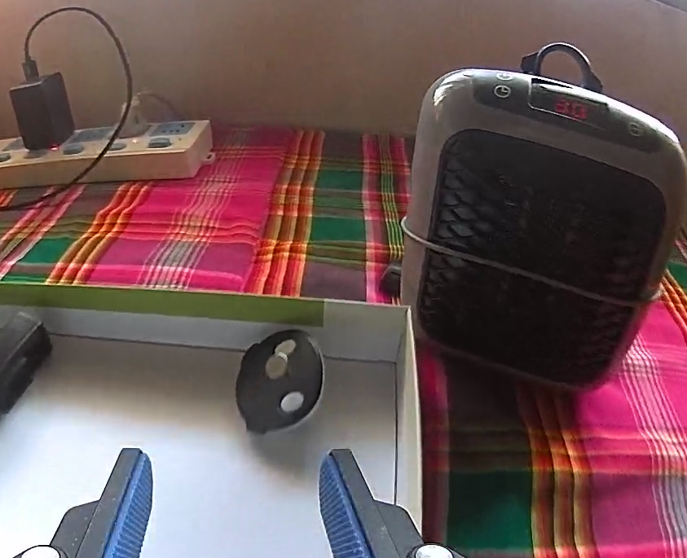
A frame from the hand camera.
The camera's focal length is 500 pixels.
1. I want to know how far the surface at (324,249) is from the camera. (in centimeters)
30.7 cm
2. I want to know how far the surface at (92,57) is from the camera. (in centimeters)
43.5 cm
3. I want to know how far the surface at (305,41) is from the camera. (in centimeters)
43.1 cm
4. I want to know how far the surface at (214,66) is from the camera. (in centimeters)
44.7 cm
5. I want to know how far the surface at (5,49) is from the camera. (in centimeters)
41.8 cm
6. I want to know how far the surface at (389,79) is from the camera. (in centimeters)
44.8 cm
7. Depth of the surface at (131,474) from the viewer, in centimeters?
9.5 cm
